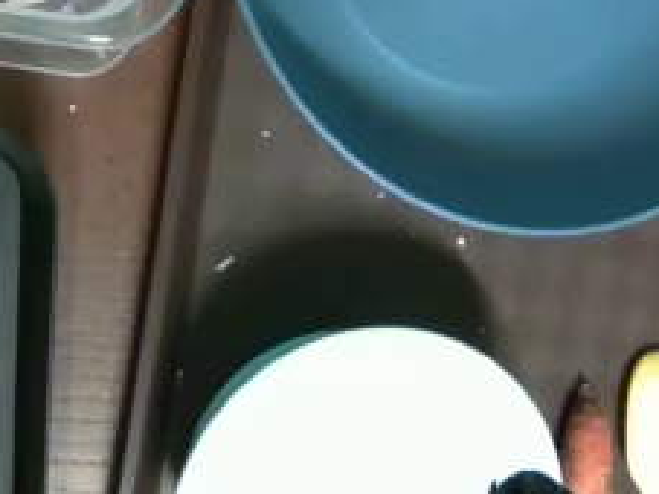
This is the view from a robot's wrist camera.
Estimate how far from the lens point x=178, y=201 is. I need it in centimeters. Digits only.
30
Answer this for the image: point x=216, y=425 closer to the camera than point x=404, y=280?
yes
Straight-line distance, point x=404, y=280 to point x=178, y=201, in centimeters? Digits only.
8
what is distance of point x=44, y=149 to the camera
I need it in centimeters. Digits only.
28
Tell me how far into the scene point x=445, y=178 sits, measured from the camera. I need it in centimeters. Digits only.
29
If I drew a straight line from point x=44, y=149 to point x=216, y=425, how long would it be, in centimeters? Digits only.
10
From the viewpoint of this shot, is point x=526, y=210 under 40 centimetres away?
yes
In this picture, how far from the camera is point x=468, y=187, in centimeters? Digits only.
29
